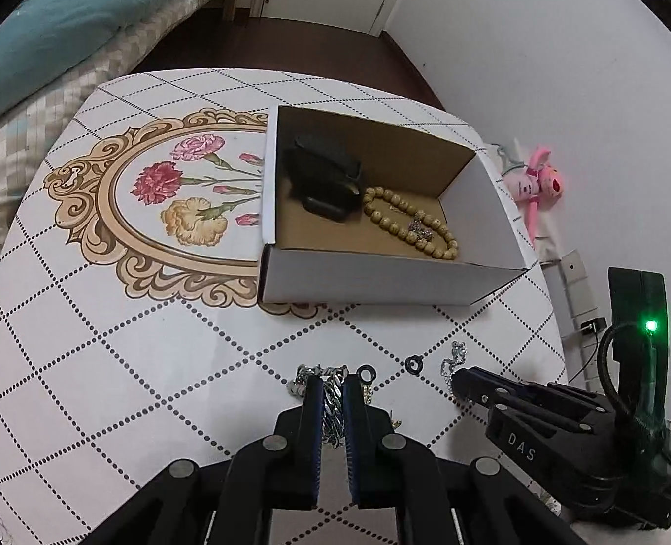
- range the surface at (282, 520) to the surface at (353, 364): 11.3 centimeters
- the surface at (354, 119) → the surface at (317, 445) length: 20.6 centimeters
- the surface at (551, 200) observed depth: 71.2 centimeters
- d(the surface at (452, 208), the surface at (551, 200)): 70.5 centimeters
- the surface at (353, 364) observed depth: 19.3 centimeters
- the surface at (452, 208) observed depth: 27.0 centimeters
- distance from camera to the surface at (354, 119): 20.1 centimeters
